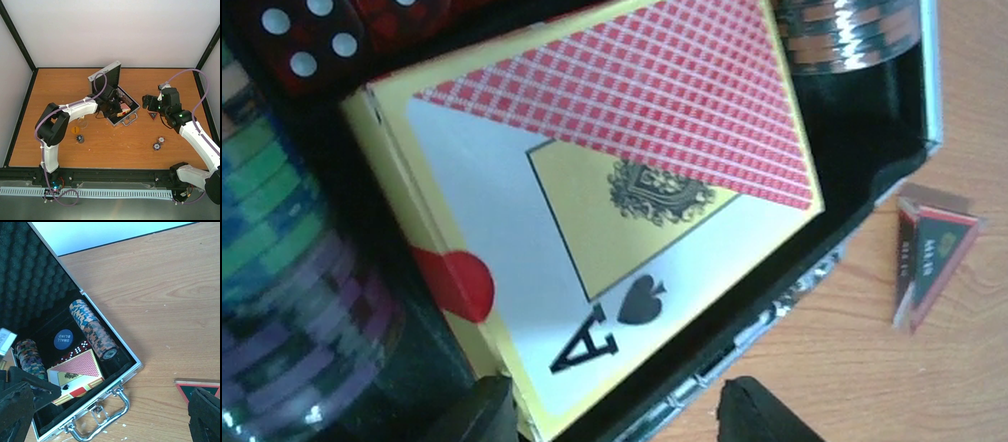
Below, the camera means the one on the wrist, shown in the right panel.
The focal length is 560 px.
Please report the left/right offset of the card box located at (603, 179) from the gripper. Give it in millimeters. Roughly is fine. Don't use digits. -> Left: three millimetres.
What's the image-vertical offset of the card box located at (603, 179) from the gripper's line in the wrist camera? Give it in millimeters. Roughly is fine. Don't use digits. -> Up: thirty-two millimetres.
How far does the hand have to reach forward to get level with the card box located at (603, 179)? Give it in millimeters. Roughly is fine. Don't use digits. -> Twenty-seven millimetres.
